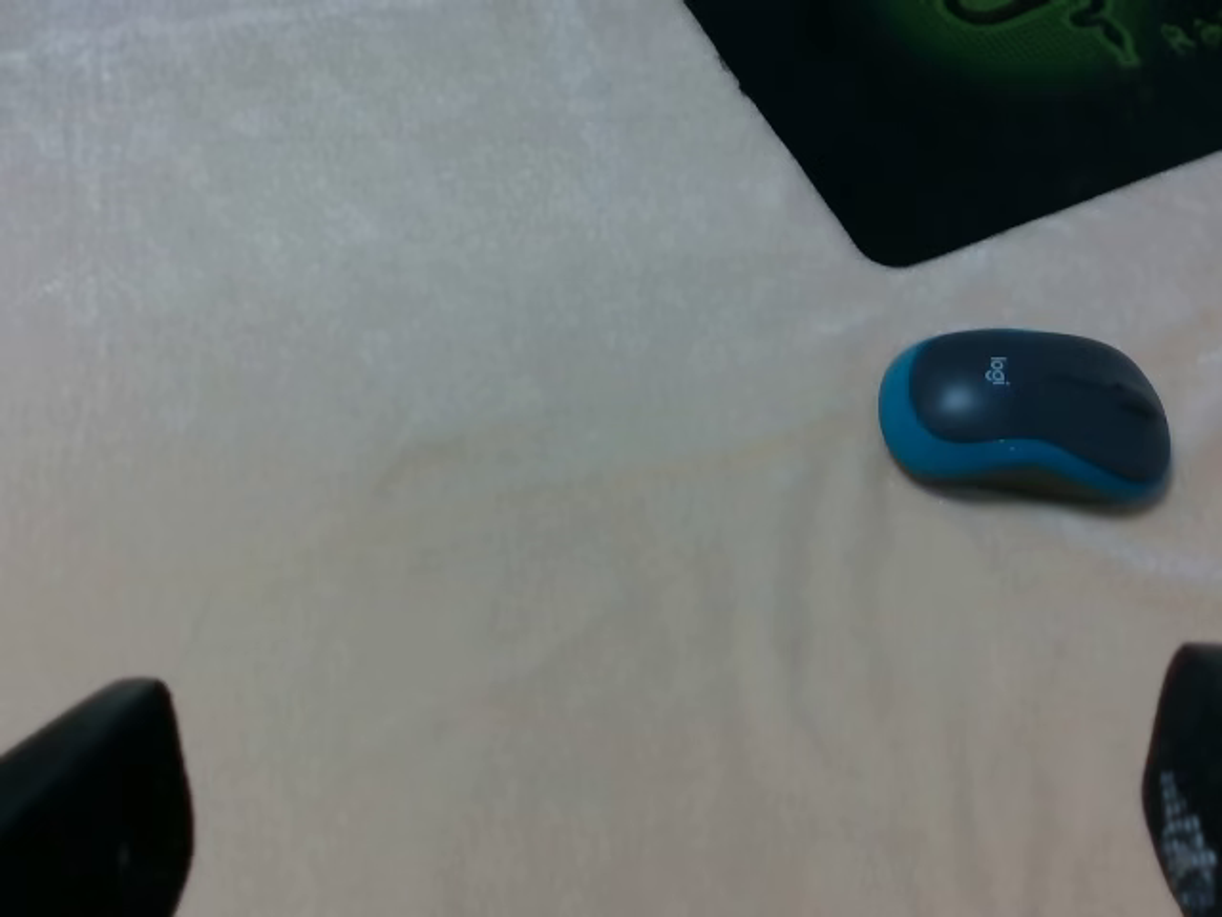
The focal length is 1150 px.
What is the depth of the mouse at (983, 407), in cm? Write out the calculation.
Real size: about 9.4 cm
Opposite edges: (878, 397), (1167, 427)
Size in the image = sqrt((1167 - 878)^2 + (427 - 397)^2) = 291 px
Distance = focal length * real size / size in the image = 1150 * 9.4 / 291 = 37.1 cm
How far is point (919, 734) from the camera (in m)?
0.353
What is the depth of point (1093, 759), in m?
0.108
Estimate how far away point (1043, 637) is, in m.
0.370
